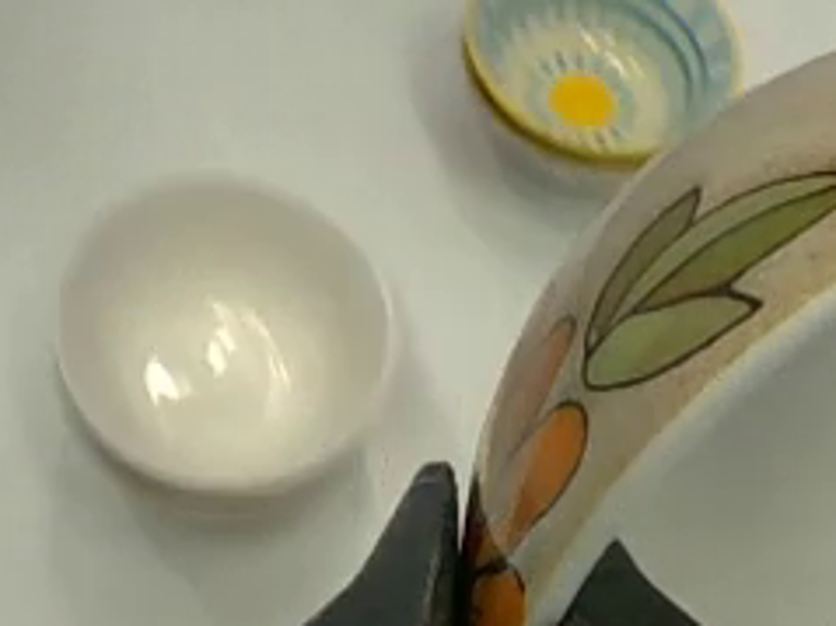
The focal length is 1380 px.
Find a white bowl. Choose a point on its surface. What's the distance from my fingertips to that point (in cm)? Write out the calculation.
Where the fingertips would meet: at (508, 467), depth ≈ 14.9 cm
White bowl: at (225, 323), depth ≈ 52.9 cm
Forward = object depth - fingertip depth = 52.9 - 14.9 = 38.0 cm
Right of the fingertips ≈ -11.2 cm
Down from the fingertips ≈ -0.9 cm
Distance = sqrt(forward^2 + right^2 + down^2) = sqrt(38.0^2 + (-11.2)^2 + (-0.9)^2) = 39.6 cm
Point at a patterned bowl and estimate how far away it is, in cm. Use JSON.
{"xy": [599, 50], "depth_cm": 62.3}
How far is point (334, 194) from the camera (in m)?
0.588
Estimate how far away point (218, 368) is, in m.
0.521
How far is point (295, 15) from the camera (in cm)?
63.1
